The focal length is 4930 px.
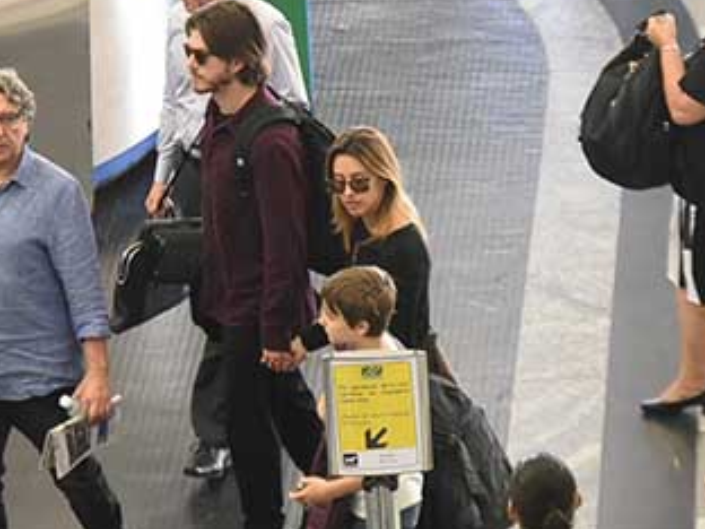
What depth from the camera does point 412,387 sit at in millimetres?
9642

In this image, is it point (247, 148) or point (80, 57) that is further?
point (80, 57)

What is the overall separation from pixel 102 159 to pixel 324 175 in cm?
555

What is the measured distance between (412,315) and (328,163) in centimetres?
41

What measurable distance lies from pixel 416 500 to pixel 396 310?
791 mm

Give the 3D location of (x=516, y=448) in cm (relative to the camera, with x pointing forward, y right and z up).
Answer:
(1397, 46, -52)

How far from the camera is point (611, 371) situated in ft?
48.8

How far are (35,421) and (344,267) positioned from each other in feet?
2.77

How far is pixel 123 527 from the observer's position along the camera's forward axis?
1293 cm

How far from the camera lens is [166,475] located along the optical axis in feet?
45.8

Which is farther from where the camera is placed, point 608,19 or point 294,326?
point 608,19

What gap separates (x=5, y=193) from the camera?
11667 millimetres

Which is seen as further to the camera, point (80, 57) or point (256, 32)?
point (80, 57)

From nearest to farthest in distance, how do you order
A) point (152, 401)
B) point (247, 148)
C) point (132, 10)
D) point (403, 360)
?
1. point (403, 360)
2. point (247, 148)
3. point (152, 401)
4. point (132, 10)

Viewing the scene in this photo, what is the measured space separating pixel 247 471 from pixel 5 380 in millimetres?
953

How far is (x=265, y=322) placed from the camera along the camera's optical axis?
12.0 meters

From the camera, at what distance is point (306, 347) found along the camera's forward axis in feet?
40.3

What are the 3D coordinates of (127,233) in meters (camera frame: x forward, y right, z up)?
(17.00, -0.78, 0.11)

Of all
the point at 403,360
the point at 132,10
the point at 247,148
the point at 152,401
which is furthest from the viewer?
the point at 132,10

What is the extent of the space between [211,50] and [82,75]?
4831mm

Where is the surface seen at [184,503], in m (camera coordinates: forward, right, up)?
(13.65, -0.47, -0.66)

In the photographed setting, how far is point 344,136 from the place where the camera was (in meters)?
11.6

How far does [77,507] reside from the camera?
12.3 m
